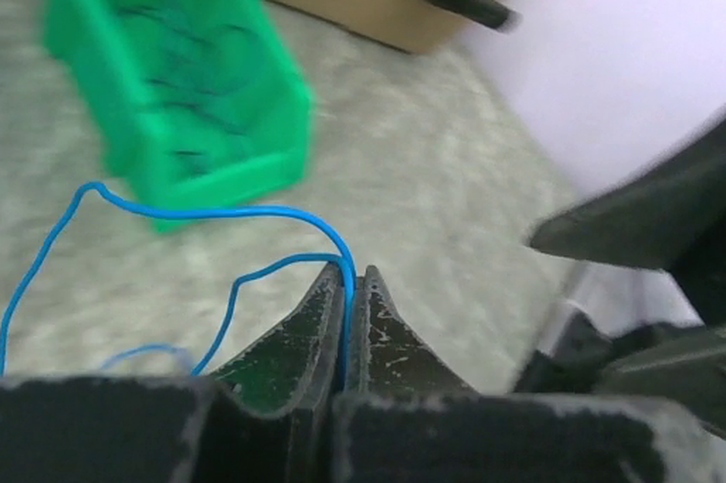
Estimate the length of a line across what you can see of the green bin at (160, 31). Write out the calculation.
Physical span ≈ 12.9 cm
Edges: (84, 96), (261, 6)
Apparent span = √((261 - 84)² + (96 - 6)²) = 199 px
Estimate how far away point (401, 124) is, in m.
0.58
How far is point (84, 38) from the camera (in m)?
0.36
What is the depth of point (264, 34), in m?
0.41
